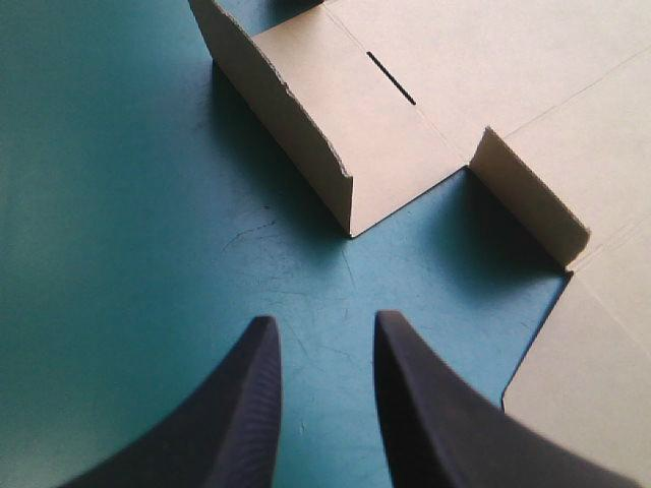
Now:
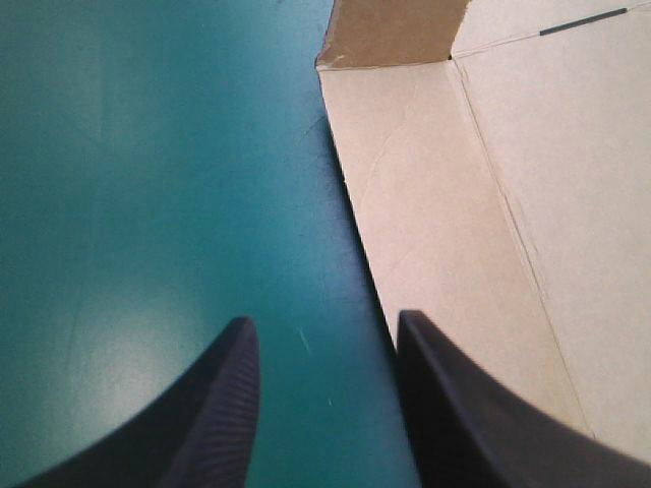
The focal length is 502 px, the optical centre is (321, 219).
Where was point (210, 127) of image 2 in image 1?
[119, 247]
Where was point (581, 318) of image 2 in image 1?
hidden
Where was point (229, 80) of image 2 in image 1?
[143, 200]
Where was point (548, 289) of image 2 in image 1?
hidden
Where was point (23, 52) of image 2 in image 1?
out of view
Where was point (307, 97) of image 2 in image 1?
[223, 216]
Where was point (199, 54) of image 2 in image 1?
[114, 175]
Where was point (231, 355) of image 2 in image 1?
on the gripper
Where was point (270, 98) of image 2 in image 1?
[185, 217]
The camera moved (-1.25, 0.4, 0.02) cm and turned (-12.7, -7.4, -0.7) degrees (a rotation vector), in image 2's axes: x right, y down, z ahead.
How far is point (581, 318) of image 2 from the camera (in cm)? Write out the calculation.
Same point in image 1: hidden, so can't triangulate
Depth by eye ≈ 29.9 cm
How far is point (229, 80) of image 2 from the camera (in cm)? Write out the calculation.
Same point in image 1: (143, 200)
Lens distortion: small
Corrected for the turn = (143, 200) rotated by (12.7, 7.4, 0.7) degrees = (210, 87)
Shift in x = 210 - 229 = -19 px
Pixels from centre = 210 - 321 = -111 px
Depth = (focal length × move right - pixels from centre × move ahead) / shift = (502 × (-1.25) - (-111) × 0.02) / (-19) = (-627.5 - (-2.22)) / (-19) = -625.28 / (-19) = 32.9 cm
